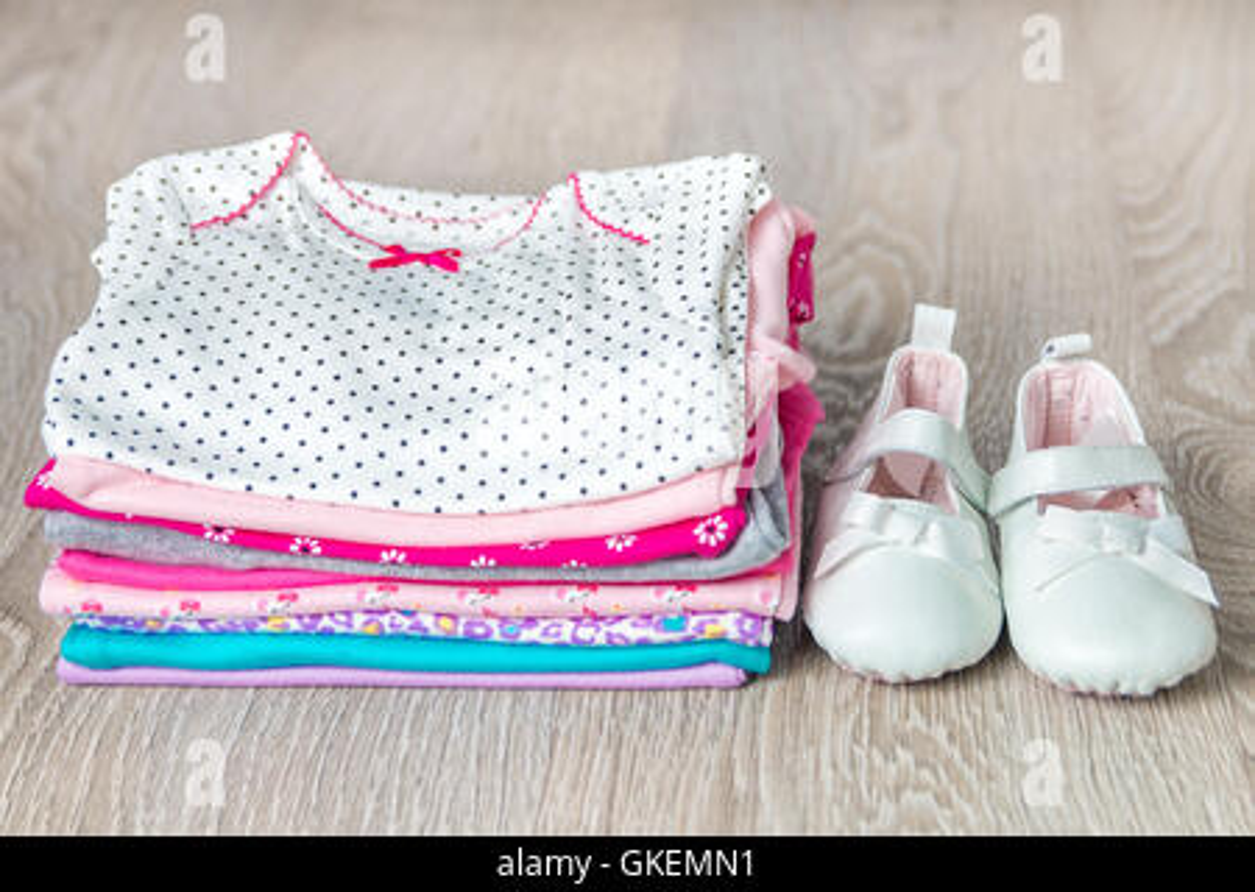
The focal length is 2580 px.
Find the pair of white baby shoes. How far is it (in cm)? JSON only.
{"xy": [1047, 519], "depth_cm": 75.0}
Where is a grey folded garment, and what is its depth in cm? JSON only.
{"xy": [230, 556], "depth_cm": 73.8}
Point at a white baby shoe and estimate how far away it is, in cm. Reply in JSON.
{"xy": [907, 525], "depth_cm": 75.2}
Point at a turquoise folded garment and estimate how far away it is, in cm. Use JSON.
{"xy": [391, 653], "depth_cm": 74.9}
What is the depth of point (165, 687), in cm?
75.8
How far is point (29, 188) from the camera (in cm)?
104.6
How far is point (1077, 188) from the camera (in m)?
1.03
